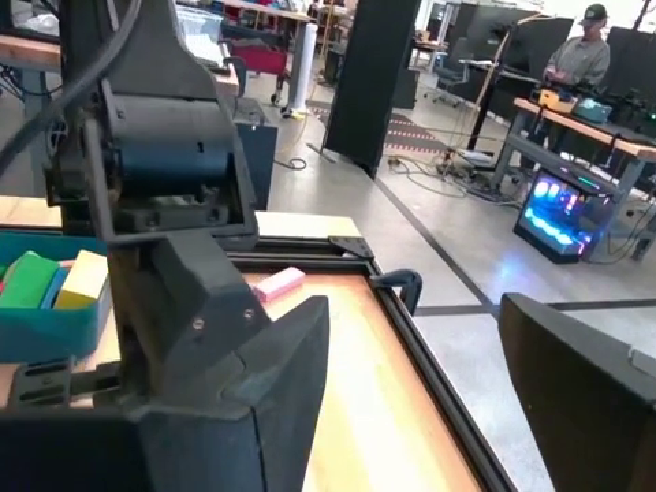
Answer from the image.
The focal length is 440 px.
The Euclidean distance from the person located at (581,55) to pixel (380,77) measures 1.6m.
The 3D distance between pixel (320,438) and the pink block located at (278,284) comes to 0.2m.
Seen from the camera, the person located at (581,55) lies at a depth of 3.2m.
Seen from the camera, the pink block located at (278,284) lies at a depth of 0.6m.
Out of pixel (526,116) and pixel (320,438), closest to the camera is pixel (320,438).
